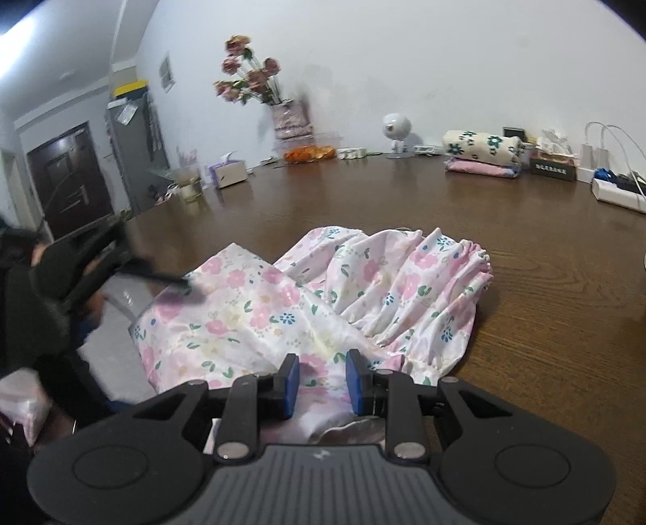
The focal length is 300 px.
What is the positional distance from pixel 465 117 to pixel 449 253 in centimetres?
71.1

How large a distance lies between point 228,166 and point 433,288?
0.843 metres

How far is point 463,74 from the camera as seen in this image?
0.569 m

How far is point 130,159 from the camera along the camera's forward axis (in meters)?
2.386

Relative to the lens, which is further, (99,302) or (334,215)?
(334,215)

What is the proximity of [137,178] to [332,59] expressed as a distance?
2567 mm

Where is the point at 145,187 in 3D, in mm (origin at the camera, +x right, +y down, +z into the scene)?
(-1809, -1039, 2511)

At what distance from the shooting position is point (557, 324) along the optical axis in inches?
6.38

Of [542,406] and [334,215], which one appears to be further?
[334,215]

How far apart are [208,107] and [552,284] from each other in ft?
6.591

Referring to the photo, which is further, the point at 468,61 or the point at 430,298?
the point at 468,61

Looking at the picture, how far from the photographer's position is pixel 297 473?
0.162ft

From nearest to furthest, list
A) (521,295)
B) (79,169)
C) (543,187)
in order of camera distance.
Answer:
(521,295) → (543,187) → (79,169)

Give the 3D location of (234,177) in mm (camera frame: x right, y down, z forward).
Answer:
(-276, -349, 845)

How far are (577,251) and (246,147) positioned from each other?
5.234 feet

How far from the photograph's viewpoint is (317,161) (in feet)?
2.993

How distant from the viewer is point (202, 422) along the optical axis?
7.3cm

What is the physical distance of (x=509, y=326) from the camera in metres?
0.173

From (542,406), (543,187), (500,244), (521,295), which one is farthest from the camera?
(543,187)

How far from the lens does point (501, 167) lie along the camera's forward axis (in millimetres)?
468

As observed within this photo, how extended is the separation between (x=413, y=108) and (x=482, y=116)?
21.8 cm

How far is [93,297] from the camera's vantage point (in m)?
0.171

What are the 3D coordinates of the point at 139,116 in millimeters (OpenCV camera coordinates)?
(-1932, -1818, 2283)
